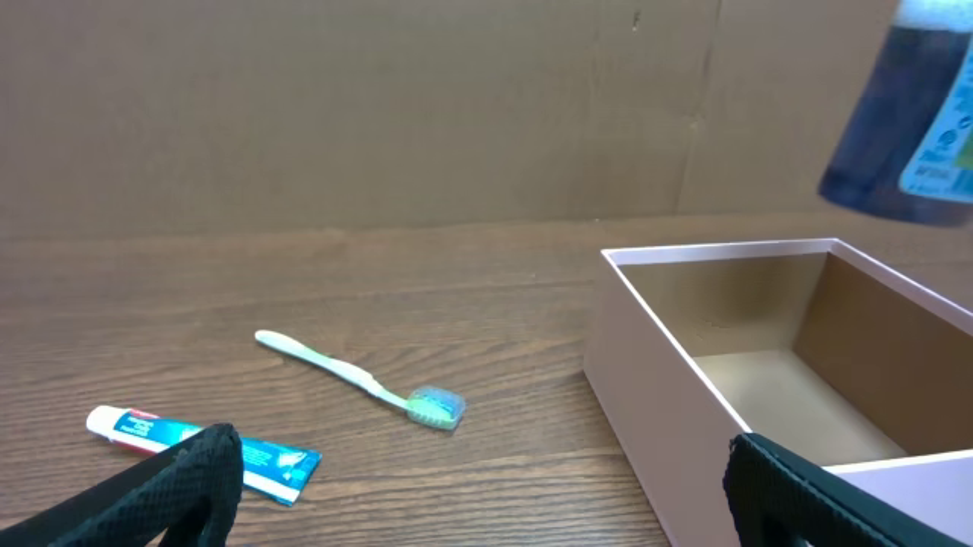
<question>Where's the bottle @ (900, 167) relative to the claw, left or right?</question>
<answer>right</answer>
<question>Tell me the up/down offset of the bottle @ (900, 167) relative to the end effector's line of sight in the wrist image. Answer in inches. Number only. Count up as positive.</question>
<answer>+0.7</answer>
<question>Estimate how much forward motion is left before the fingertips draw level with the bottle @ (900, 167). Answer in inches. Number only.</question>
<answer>6.2</answer>
